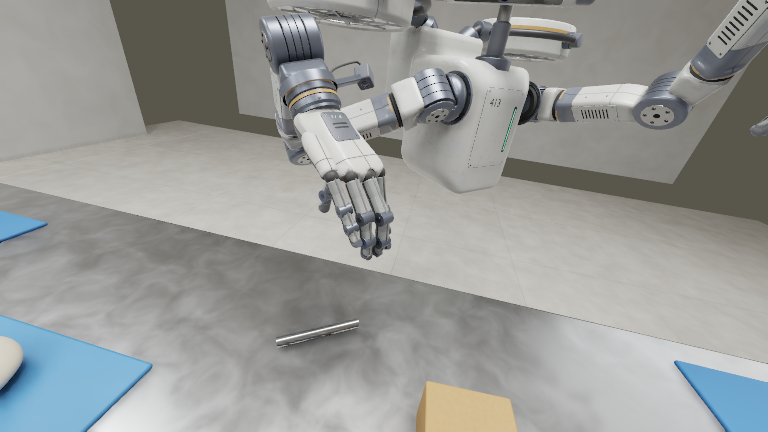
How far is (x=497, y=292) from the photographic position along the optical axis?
1879 mm

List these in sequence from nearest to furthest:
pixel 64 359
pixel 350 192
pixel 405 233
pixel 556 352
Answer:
pixel 350 192 → pixel 64 359 → pixel 556 352 → pixel 405 233

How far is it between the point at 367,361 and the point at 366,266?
5.090 ft

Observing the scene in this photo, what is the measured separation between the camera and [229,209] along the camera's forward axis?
2.450 metres

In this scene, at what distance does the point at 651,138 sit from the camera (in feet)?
15.491

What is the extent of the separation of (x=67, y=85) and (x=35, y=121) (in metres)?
0.521

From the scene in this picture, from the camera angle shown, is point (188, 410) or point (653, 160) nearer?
point (188, 410)

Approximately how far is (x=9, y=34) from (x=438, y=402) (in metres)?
4.752

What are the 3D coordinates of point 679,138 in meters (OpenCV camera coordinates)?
(4.923, -1.291, 4.637)

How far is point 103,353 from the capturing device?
0.383 m

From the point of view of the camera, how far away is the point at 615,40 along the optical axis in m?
4.275

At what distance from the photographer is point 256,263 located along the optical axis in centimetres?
59.3

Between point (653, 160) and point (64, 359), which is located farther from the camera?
point (653, 160)

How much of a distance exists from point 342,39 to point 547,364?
5.880m

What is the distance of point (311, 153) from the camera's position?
289 mm

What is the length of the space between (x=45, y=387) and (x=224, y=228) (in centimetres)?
203.0

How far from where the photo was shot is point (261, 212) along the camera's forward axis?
246.7 centimetres

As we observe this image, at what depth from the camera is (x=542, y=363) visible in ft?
1.495

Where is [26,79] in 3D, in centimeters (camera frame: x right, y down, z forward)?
(-363.0, -138.6, 282.6)

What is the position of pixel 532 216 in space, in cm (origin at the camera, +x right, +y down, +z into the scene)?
(162.3, 0.5, 304.2)

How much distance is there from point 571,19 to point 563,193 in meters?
2.778

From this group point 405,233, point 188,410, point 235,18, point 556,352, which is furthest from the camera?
point 235,18

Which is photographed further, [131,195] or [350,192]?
[131,195]
